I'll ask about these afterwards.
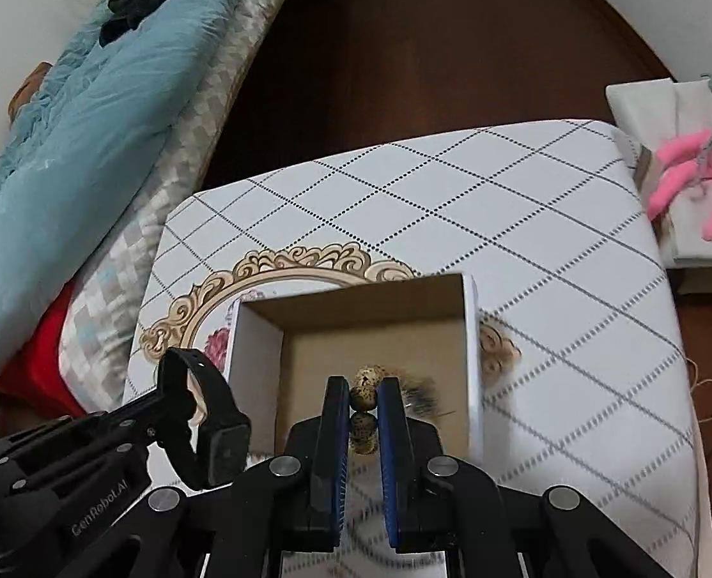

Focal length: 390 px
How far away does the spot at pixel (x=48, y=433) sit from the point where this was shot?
From where the picture was taken, the spot at pixel (x=48, y=433) is about 15.1 cm away.
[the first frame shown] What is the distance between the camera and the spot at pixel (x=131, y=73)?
The depth of the spot at pixel (x=131, y=73) is 52.7 cm.
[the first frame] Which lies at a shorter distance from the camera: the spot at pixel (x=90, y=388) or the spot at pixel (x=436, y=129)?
Measured from the camera, the closer of the spot at pixel (x=90, y=388) and the spot at pixel (x=436, y=129) is the spot at pixel (x=90, y=388).
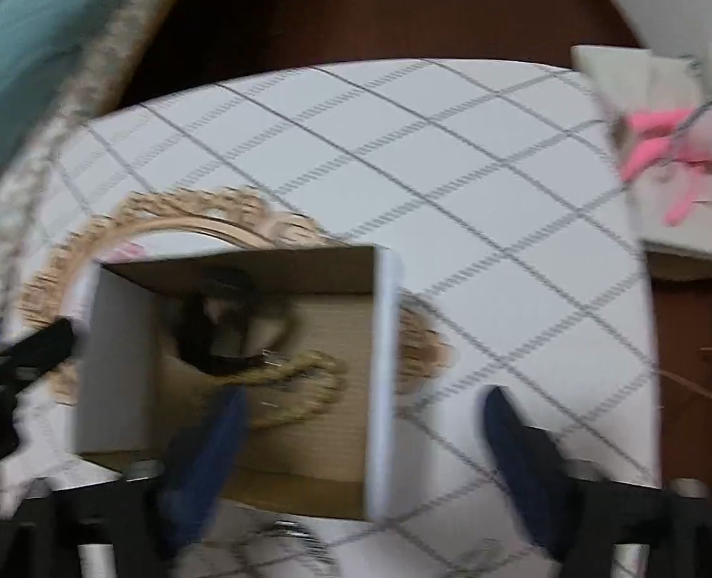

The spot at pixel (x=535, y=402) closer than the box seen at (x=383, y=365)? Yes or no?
no
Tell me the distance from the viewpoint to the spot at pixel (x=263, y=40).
The spot at pixel (x=263, y=40) has a depth from the camera of 98.4 cm.
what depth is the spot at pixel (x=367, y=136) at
The range from the camera to the spot at pixel (x=367, y=136) is 27.8 cm.
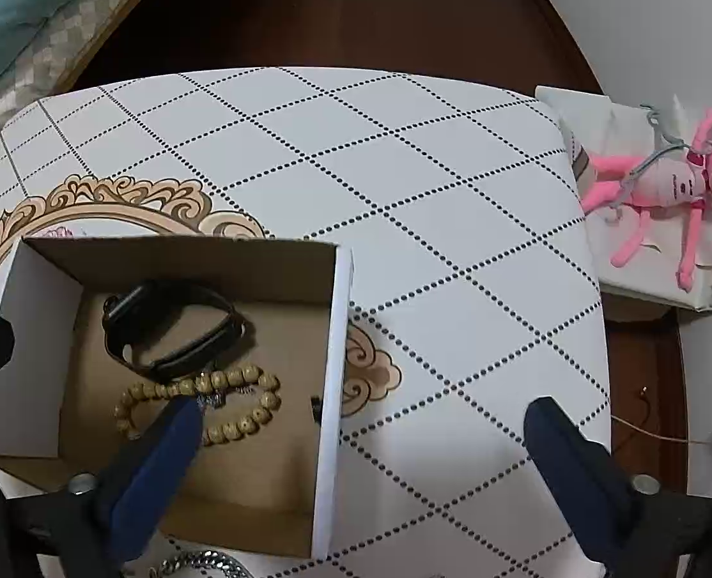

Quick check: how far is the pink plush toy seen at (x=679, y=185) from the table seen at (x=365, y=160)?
As the crow flies, the pink plush toy seen at (x=679, y=185) to the table seen at (x=365, y=160) is 59.3 cm.
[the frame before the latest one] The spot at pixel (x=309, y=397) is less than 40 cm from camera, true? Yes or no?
yes
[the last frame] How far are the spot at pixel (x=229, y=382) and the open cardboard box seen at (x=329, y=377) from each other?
A straight line from the spot at pixel (x=229, y=382) to the open cardboard box seen at (x=329, y=377) would be 8.2 cm long.
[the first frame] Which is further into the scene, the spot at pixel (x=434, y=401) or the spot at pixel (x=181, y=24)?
Of the spot at pixel (x=434, y=401) and the spot at pixel (x=181, y=24), the more remote from the camera is the spot at pixel (x=181, y=24).
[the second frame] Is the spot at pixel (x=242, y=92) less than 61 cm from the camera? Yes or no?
yes
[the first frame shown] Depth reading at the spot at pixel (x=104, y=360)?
The photo places the spot at pixel (x=104, y=360) at a depth of 45.4 cm.
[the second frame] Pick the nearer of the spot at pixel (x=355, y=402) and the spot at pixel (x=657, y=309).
Of the spot at pixel (x=355, y=402) and the spot at pixel (x=657, y=309), nearest the camera position is the spot at pixel (x=355, y=402).
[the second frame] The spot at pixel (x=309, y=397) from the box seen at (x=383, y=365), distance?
Taking depth into account, the spot at pixel (x=309, y=397) and the box seen at (x=383, y=365) are 8.8 cm apart.
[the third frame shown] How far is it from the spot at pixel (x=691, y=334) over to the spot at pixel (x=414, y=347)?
Between the spot at pixel (x=691, y=334) and the spot at pixel (x=414, y=347), the distance is 71.7 cm.
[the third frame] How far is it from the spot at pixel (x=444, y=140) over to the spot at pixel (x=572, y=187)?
A string stretched from the spot at pixel (x=444, y=140) to the spot at pixel (x=572, y=187) would measure 10.5 cm.
